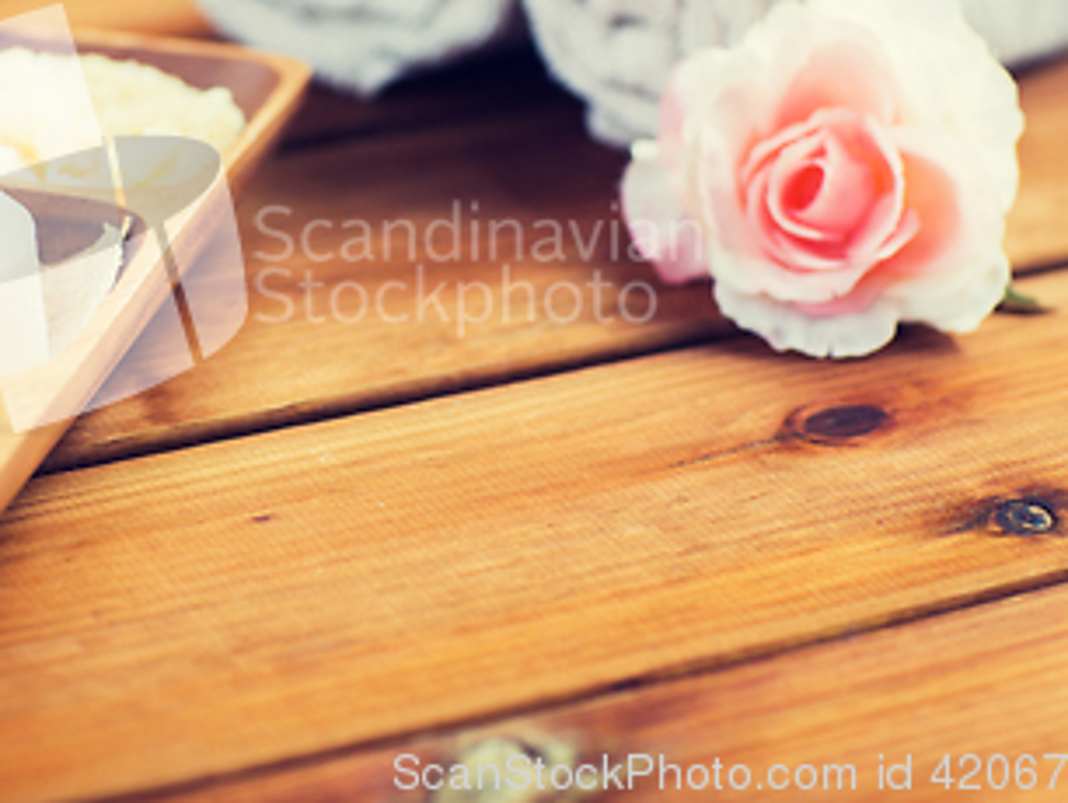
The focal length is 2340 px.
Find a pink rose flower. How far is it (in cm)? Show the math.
Pixel: (835, 169)
Edge pixels: (650, 260), (1010, 82)
Size in pixels = √((1010 - 650)² + (260 - 82)²) = 402 px
True size ≈ 7.7 cm
Depth = focal length · true size / size in pixels = 2340 · 7.7 / 402 = 44.8 cm
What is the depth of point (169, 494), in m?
0.43
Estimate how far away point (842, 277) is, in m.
0.45
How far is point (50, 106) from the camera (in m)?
0.49
